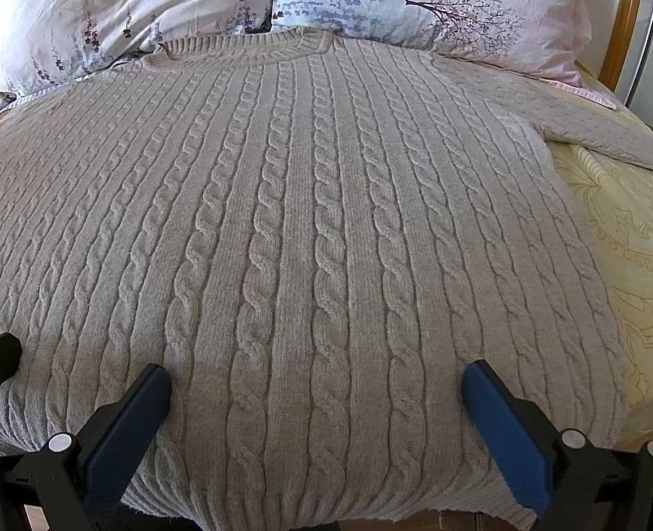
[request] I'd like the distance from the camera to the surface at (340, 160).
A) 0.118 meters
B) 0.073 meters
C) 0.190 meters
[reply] C
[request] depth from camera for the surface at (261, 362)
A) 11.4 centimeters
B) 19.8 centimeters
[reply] A
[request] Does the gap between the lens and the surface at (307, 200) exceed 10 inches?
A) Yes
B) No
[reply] B
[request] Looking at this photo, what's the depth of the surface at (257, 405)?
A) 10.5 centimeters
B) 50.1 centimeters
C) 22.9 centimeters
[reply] A
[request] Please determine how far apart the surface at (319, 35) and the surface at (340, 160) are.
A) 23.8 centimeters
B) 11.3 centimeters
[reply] A
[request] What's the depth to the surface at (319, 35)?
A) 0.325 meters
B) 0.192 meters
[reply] A
